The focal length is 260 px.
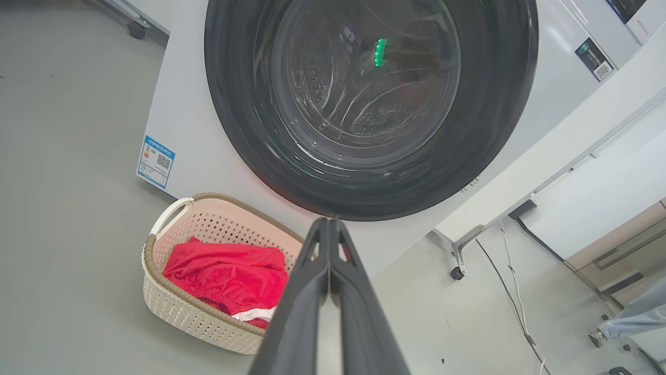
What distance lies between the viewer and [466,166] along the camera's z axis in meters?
0.397

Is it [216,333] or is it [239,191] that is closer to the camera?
[216,333]

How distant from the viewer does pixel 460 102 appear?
0.380m

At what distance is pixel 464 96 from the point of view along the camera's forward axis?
0.376 metres

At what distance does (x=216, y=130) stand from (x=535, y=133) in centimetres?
52.7

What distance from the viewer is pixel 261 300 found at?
429 millimetres

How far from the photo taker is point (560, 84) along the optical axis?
37.1cm

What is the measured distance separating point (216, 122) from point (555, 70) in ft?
1.723

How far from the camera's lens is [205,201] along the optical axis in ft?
1.527

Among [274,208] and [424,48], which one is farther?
[274,208]

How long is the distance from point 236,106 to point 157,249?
0.240 m

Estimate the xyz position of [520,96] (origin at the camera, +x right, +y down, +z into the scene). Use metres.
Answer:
(0.250, -0.121, 0.348)

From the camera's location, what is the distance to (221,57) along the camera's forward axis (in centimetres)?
37.9

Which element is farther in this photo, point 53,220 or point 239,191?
point 239,191

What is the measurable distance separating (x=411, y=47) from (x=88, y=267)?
56.9cm

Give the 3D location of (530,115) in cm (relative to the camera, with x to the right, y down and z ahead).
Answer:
(30.2, -11.0, 39.9)

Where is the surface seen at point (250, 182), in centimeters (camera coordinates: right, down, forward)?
(-16.1, -0.9, 51.8)

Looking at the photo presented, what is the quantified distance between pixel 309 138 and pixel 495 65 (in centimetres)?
28.5

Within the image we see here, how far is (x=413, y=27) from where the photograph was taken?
1.222 feet

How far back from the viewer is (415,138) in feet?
1.381

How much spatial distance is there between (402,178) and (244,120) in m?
0.271
